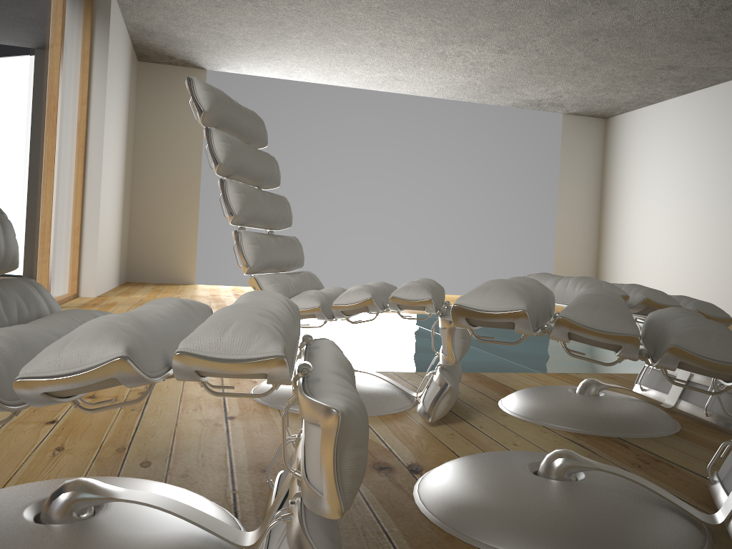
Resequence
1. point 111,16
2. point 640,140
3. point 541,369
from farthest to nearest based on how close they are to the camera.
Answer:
1. point 640,140
2. point 111,16
3. point 541,369

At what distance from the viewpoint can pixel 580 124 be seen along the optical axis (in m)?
8.42

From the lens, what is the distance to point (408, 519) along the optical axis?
3.72 ft

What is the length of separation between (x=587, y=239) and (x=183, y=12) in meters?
5.77

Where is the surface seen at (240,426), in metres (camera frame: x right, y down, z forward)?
(-0.33, 0.45, 1.66)

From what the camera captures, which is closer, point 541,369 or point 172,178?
point 541,369

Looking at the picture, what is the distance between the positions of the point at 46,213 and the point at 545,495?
3690 millimetres

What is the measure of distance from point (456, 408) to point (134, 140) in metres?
6.05

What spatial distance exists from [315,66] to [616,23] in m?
3.09

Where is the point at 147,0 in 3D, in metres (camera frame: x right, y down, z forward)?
(-1.80, -2.10, 5.23)

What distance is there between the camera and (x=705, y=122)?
681 cm

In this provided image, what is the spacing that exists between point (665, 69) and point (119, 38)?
5171 millimetres

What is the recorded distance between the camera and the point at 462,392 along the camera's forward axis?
2228 mm

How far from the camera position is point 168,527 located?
3.06 ft

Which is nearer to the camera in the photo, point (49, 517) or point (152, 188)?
point (49, 517)

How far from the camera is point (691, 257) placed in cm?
690

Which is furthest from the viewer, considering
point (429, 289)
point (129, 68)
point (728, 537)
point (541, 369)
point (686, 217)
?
point (686, 217)

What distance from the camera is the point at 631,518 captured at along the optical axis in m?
1.08

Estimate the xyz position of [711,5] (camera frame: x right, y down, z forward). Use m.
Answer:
(2.56, -1.86, 4.70)

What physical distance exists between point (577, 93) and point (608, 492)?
6.88 metres

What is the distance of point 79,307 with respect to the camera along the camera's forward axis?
4.26 m

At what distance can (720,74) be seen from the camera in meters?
6.34

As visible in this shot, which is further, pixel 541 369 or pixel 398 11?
pixel 398 11
